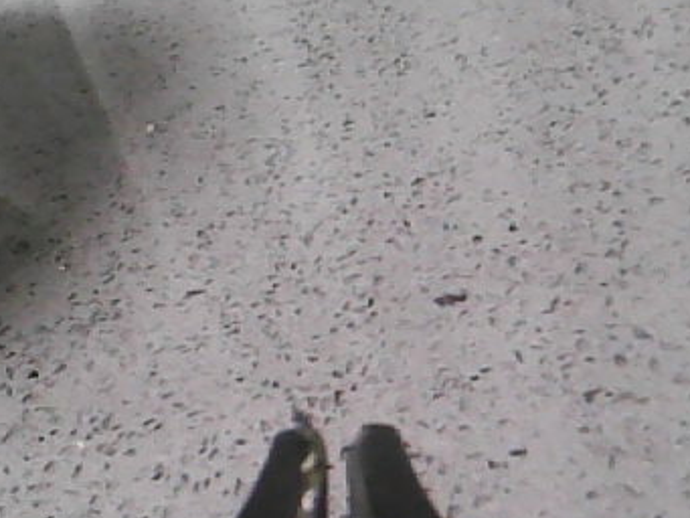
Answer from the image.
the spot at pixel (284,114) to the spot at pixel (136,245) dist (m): 0.056
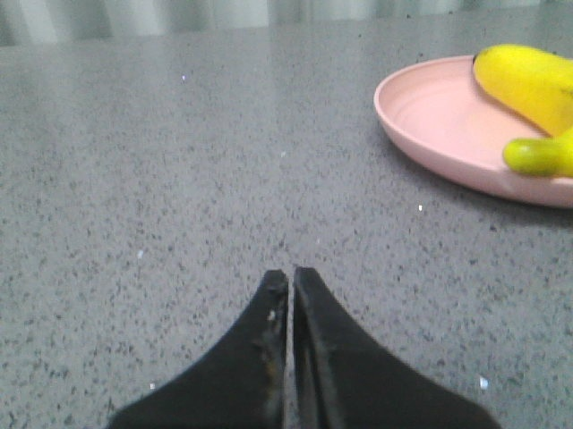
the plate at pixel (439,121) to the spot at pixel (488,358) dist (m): 0.196
